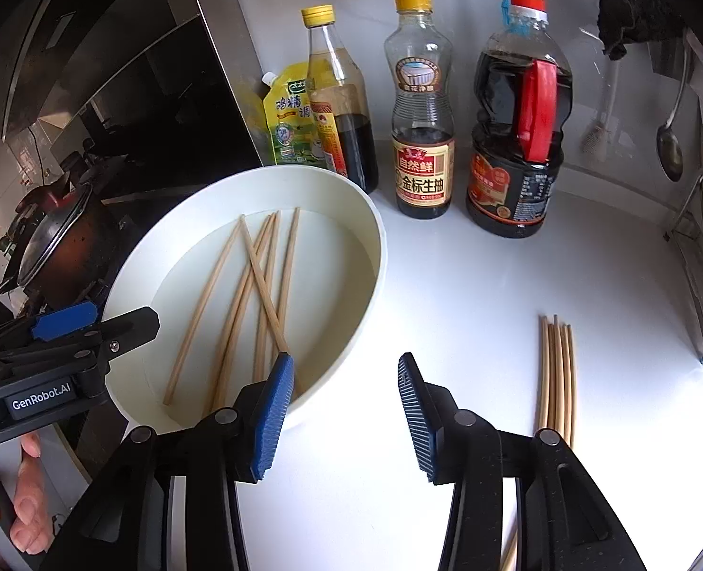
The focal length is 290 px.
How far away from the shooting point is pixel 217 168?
0.423m

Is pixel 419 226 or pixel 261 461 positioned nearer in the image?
pixel 261 461

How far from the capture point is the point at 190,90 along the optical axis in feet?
0.981

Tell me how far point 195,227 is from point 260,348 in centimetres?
19.8

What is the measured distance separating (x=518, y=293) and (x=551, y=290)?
41mm

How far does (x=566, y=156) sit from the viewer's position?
29.2cm

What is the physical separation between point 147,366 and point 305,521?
214 mm

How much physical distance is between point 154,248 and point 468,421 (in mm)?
354

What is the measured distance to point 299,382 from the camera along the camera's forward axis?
211 millimetres

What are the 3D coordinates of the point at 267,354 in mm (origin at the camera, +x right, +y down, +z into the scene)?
(-69, 56, 228)

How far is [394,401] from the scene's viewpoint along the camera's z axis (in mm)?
216

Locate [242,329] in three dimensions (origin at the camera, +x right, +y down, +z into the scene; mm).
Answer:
(-97, 39, 247)

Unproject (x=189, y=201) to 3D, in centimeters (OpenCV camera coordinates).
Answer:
(-19.3, -10.2, 30.1)

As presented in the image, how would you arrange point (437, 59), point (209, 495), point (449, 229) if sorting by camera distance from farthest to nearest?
point (449, 229) → point (437, 59) → point (209, 495)

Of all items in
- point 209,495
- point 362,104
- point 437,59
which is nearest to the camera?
point 209,495

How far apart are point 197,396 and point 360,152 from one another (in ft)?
1.007

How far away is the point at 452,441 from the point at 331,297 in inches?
7.63

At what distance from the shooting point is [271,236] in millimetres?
308

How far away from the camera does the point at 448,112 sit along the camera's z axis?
229 mm

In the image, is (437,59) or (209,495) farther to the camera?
(437,59)

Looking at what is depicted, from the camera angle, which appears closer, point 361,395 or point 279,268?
point 361,395

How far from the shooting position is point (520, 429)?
0.594ft

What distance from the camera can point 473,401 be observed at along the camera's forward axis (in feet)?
0.668
